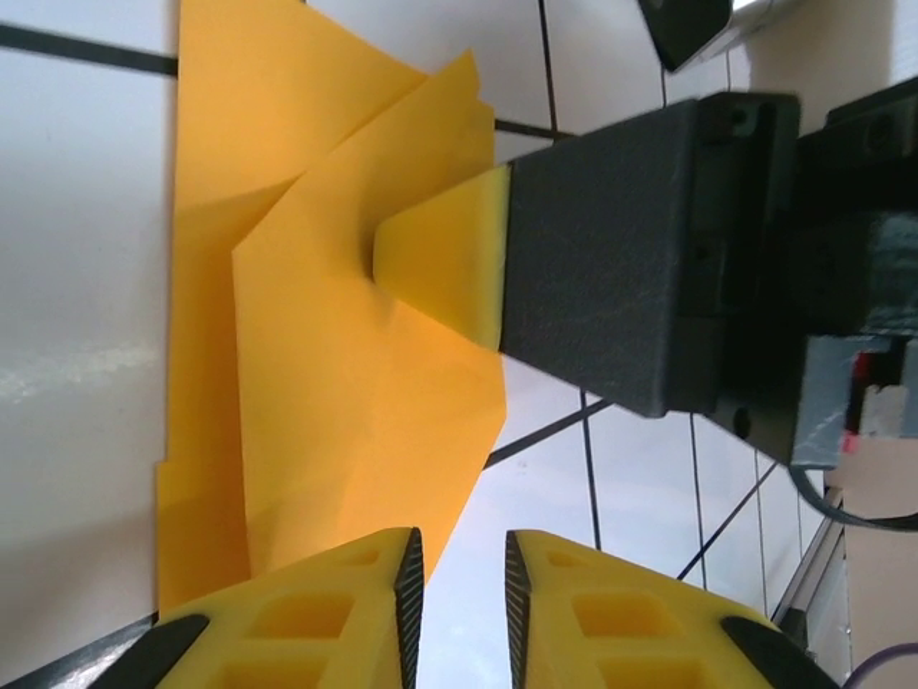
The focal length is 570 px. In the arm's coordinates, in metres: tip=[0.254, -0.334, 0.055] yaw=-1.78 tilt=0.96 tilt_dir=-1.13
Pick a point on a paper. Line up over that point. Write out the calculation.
Paper: at (375, 408)
Spot straight below the gripper: (308, 511)
Offset right in the image ~ 0.018 m
Offset up in the image ~ 0.022 m
Image right, in the arm's axes = (cos(yaw), sin(yaw)) = (cos(-1.78), sin(-1.78)) = (-0.208, -0.978)
Image up, in the arm's axes = (-sin(yaw), cos(yaw)) = (0.978, -0.208)
Move = offset right * image right + offset up * image up = 0.018 * (-0.208, -0.978) + 0.022 * (0.978, -0.208) = (0.018, -0.022) m
New position = tip + move = (0.254, -0.334) + (0.018, -0.022) = (0.272, -0.356) m
Distance to move = sqrt(0.018**2 + (-0.022)**2) = 0.028 m
Lined up to begin with (within 0.02 m)? 0.028 >= 0.02, so no
